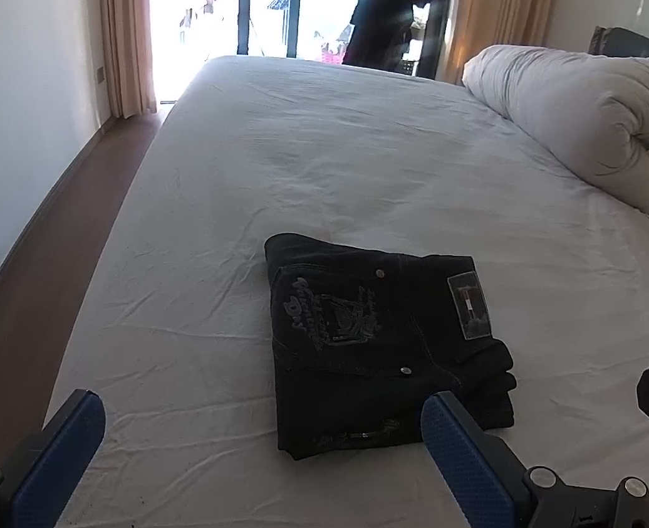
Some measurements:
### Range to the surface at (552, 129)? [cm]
109.2 cm

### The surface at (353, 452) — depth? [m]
0.351 m

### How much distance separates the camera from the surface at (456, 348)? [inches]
16.9 in

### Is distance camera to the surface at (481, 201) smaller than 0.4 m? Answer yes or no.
no

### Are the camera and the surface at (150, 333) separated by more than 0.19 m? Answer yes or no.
yes

